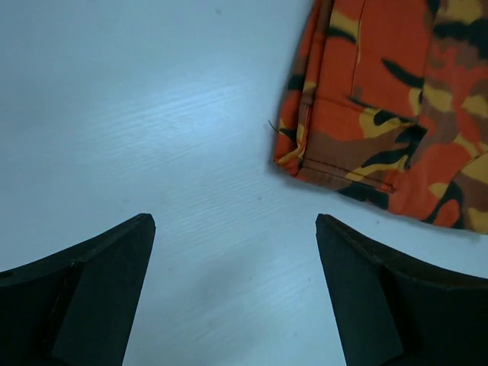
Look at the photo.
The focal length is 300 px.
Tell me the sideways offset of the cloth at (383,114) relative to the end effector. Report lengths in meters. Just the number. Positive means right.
0.119

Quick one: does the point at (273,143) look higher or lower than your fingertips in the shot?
higher

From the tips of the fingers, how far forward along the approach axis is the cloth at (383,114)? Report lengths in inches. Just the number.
4.6

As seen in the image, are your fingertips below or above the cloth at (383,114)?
below

